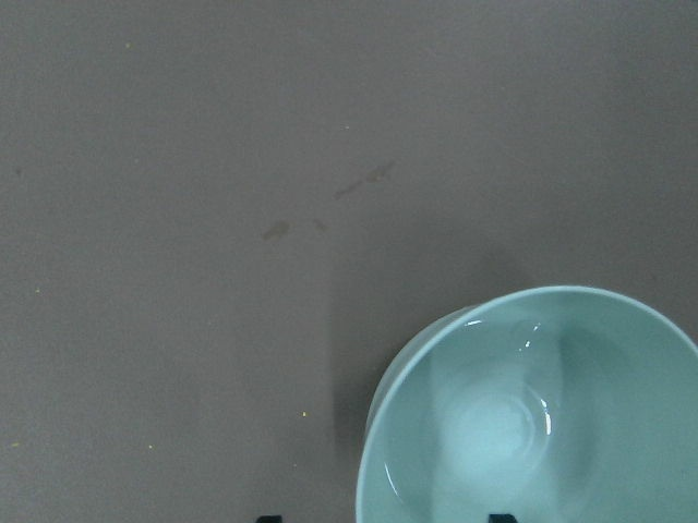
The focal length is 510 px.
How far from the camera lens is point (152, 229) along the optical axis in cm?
17.4

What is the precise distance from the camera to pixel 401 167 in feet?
0.611

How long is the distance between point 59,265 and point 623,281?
21.0cm

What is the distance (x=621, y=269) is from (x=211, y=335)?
0.527 ft

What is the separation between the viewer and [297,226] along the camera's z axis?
0.596ft

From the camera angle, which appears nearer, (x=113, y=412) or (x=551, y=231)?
(x=113, y=412)

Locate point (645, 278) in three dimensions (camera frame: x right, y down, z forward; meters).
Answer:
(0.119, 0.006, 0.204)

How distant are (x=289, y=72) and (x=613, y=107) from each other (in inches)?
4.97

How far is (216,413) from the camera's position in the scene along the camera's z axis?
0.180m

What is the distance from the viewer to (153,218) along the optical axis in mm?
174

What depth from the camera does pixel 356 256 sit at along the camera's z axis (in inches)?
7.30

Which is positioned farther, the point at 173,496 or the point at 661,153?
the point at 661,153

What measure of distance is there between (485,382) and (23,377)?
0.529 ft

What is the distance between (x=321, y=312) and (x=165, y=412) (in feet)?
0.212

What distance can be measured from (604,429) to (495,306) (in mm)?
61

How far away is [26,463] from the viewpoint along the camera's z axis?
0.563 ft

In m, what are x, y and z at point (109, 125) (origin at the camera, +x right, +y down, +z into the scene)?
(-0.081, -0.047, 0.170)

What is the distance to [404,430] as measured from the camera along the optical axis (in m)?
0.183

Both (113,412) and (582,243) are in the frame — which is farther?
(582,243)

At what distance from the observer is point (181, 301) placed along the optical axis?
17.7cm

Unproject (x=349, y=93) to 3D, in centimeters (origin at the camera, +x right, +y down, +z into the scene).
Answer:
(0.0, -6.1, 18.2)
